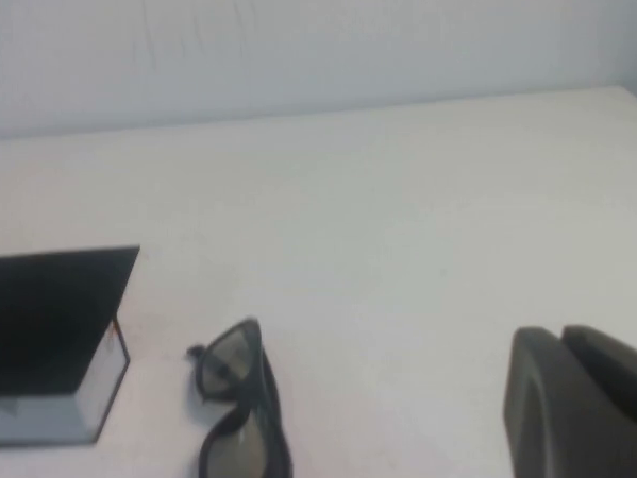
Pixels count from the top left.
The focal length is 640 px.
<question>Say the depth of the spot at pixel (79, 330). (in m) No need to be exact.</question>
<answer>Depth: 0.36 meters.</answer>
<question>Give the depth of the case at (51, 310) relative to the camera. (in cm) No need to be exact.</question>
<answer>It's roughly 38 centimeters from the lens.</answer>
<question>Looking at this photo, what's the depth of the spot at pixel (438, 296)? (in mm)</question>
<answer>433 millimeters, roughly.</answer>
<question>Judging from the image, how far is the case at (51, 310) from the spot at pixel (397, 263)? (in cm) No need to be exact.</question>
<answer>Roughly 24 centimeters in a straight line.</answer>
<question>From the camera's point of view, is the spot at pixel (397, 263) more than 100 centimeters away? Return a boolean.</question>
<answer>False</answer>
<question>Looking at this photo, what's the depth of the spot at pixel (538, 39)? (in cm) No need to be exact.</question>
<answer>Roughly 74 centimeters from the viewpoint.</answer>
